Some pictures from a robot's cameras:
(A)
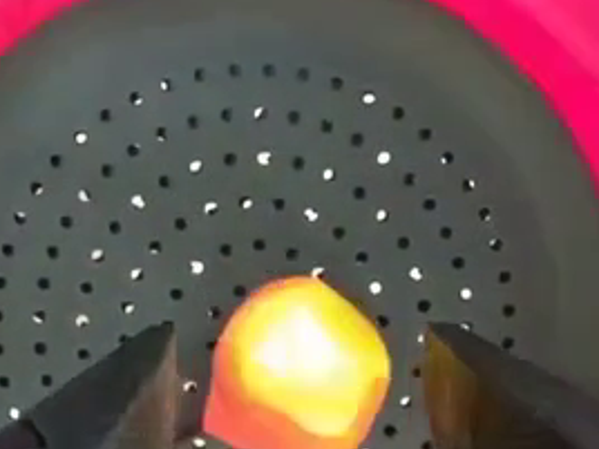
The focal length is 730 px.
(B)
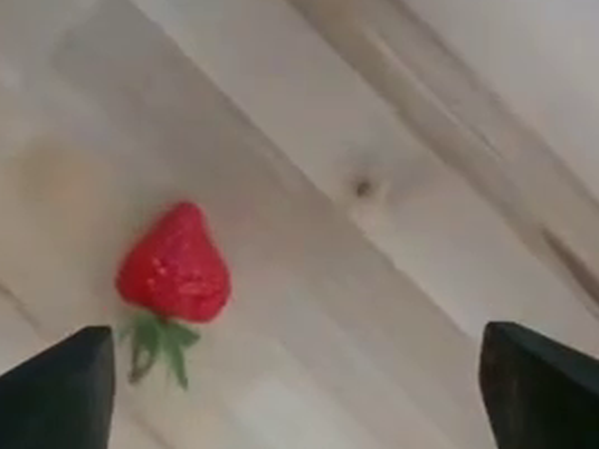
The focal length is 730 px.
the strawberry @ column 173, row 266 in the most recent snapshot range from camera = 20 centimetres
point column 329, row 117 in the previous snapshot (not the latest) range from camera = 14 centimetres
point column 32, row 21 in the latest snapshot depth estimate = 20 centimetres
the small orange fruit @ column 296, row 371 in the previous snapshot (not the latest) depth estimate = 12 centimetres
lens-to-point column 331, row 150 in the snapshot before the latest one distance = 14 centimetres
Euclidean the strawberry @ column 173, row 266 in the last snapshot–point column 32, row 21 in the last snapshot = 8 centimetres
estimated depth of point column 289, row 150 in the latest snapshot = 22 centimetres
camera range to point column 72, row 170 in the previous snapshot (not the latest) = 13 centimetres
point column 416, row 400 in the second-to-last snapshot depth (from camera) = 14 centimetres
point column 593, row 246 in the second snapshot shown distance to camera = 24 centimetres
